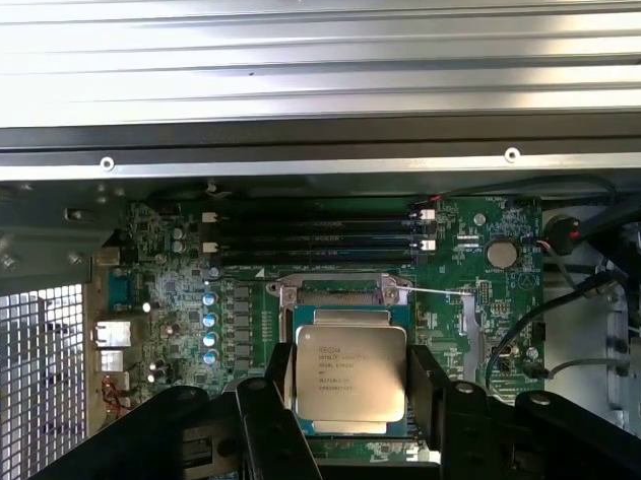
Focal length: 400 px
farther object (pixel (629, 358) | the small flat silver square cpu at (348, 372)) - Pixel (629, 358).
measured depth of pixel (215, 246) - 10.8 inches.
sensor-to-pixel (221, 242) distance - 11.1 inches.
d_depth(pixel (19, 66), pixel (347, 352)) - 7.2 inches.
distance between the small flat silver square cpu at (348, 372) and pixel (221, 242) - 6.8 inches.
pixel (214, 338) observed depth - 11.2 inches.
